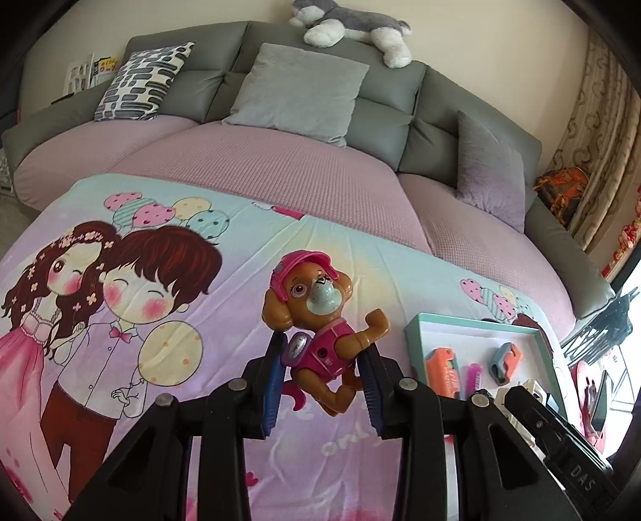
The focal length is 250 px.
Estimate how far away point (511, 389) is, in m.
0.119
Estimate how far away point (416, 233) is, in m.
0.490
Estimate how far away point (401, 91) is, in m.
0.752
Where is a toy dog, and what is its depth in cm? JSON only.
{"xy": [305, 295], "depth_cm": 11.2}
